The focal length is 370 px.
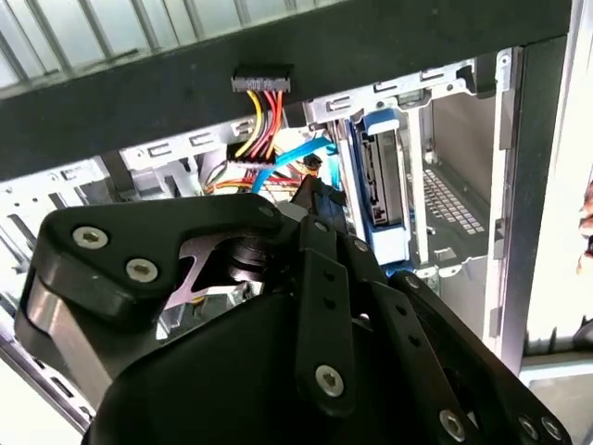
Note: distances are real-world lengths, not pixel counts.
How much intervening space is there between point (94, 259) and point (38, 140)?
0.143 m

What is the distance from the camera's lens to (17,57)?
1.011ft

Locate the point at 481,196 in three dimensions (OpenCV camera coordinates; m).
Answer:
(0.144, -0.019, 0.283)

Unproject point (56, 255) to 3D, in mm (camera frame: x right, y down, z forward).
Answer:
(-43, 6, 66)

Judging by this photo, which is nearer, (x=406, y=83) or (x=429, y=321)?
(x=429, y=321)

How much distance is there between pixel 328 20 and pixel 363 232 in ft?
0.432

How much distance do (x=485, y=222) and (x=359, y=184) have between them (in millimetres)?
114

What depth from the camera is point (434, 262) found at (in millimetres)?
252

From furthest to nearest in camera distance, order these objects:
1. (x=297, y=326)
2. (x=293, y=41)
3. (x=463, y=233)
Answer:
(x=463, y=233), (x=293, y=41), (x=297, y=326)

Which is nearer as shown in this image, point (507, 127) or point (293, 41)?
point (293, 41)

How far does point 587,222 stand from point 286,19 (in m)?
0.431

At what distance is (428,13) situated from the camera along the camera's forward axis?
0.154m

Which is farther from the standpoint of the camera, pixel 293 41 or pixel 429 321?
pixel 293 41

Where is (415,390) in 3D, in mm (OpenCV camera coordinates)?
(23, 33, 70)

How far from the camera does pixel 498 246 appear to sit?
9.01 inches

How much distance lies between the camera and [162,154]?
0.185 metres

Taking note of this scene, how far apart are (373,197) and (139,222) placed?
0.165 m

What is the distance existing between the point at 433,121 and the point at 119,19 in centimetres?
29.0

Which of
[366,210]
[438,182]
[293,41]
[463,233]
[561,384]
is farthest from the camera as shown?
[561,384]

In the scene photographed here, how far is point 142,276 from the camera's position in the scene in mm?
70

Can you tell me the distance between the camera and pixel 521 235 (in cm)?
21.7

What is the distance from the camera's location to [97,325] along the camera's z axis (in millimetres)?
68

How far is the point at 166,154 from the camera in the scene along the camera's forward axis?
0.185 metres
